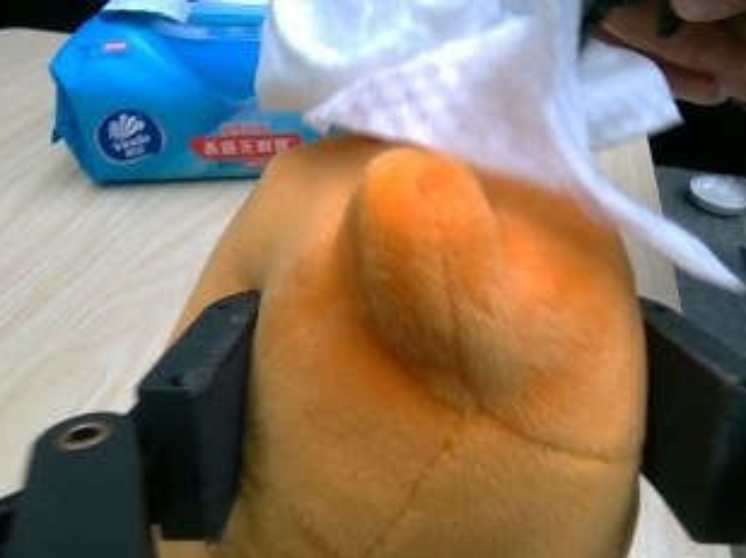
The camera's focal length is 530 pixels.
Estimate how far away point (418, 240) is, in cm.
6.7
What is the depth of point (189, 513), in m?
0.068
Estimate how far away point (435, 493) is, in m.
0.068
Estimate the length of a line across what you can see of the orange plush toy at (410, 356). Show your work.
True span: about 5.7 cm
Opposite edges: (253, 356), (642, 358)
Span in the image = sqrt((642 - 253)^2 + (358 - 356)^2) = 389 px
